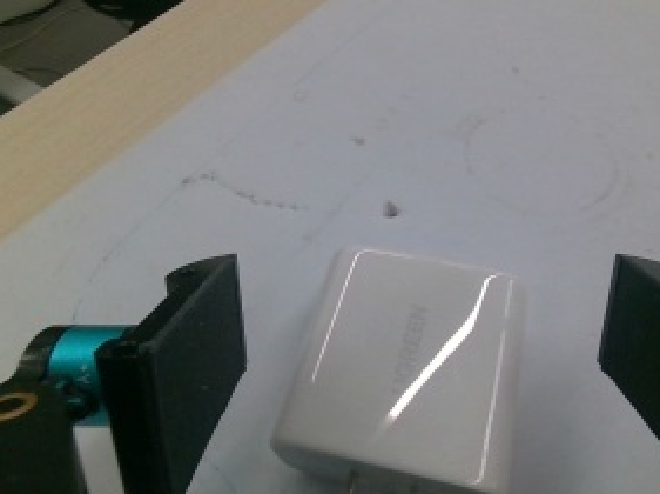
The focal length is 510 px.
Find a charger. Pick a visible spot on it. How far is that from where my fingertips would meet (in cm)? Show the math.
Where the fingertips would meet: at (421, 316), depth ≈ 11.4 cm
Charger: at (398, 415), depth ≈ 9.8 cm
Forward = object depth - fingertip depth = 9.8 - 11.4 = -1.6 cm
Right of the fingertips ≈ -0.6 cm
Down from the fingertips ≈ 1.8 cm
Total distance = sqrt(forward^2 + right^2 + down^2) = sqrt((-1.6)^2 + (-0.6)^2 + 1.8^2) = 2.5 cm
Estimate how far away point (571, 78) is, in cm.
19.3
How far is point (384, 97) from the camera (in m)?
0.19
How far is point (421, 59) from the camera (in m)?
0.20
